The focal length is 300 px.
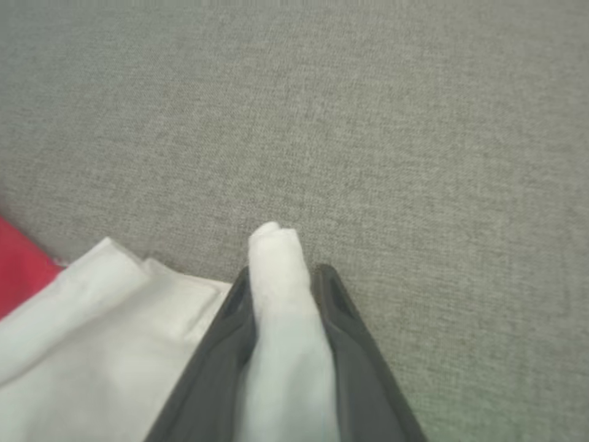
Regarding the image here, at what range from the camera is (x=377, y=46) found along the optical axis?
14.6 cm

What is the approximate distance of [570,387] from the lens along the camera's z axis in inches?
3.25

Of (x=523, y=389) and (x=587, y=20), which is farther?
(x=587, y=20)

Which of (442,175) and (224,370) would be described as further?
(442,175)

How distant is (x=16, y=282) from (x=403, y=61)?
0.174 m

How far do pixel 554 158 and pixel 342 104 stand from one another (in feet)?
0.270

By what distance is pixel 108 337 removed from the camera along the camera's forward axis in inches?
3.37

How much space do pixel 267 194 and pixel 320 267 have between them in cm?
3.6

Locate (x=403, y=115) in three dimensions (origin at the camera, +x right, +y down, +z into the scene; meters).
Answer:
(0.043, -0.042, 0.126)

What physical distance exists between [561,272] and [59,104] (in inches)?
8.40

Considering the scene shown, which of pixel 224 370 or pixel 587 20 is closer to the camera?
pixel 224 370

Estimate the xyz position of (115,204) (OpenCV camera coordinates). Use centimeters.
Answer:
(-6.8, -0.6, 11.3)

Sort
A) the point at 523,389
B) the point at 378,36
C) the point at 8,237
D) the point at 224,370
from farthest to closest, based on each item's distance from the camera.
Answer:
the point at 378,36 → the point at 8,237 → the point at 523,389 → the point at 224,370

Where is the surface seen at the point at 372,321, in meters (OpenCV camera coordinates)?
(0.024, 0.031, 0.092)

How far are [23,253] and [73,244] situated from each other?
0.053 feet

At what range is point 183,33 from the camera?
0.159 m

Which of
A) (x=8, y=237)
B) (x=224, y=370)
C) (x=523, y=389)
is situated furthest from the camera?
(x=8, y=237)

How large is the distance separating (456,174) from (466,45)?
74 mm

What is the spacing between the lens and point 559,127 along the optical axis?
0.122 meters

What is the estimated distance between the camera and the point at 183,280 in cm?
9.7

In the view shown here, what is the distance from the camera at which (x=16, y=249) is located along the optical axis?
100 millimetres

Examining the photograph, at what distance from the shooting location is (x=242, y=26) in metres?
0.158

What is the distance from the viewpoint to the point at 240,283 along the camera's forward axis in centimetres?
8.6
